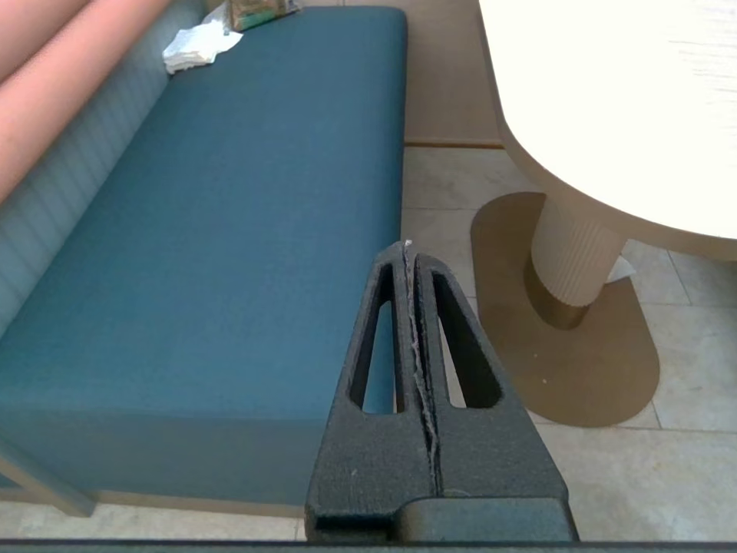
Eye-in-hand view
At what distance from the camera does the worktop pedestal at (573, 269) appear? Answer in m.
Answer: I'd say 1.060 m.
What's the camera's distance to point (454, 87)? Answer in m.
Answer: 1.572 m or so.
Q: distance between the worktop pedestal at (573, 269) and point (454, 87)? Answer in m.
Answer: They're about 0.785 m apart.
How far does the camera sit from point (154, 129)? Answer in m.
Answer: Somewhere near 0.950 m.
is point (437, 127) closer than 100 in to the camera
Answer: Yes.
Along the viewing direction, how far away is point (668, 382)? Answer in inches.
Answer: Point (668, 382) sits about 44.5 in away.
